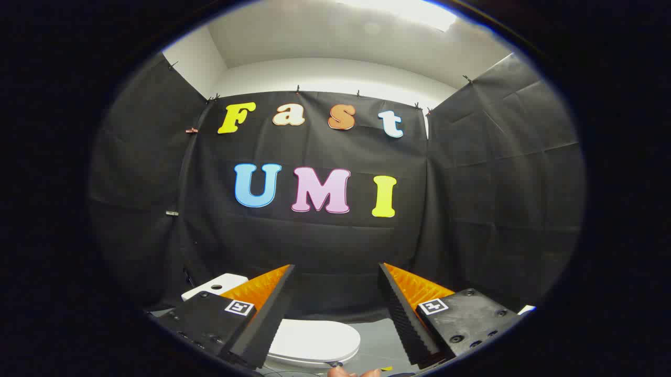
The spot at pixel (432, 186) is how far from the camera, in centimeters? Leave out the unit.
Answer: 108.2
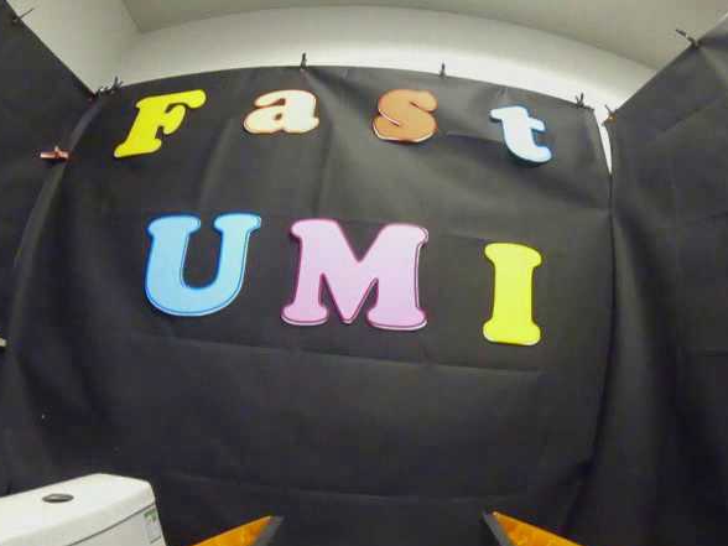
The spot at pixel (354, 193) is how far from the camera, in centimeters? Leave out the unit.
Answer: 109.4
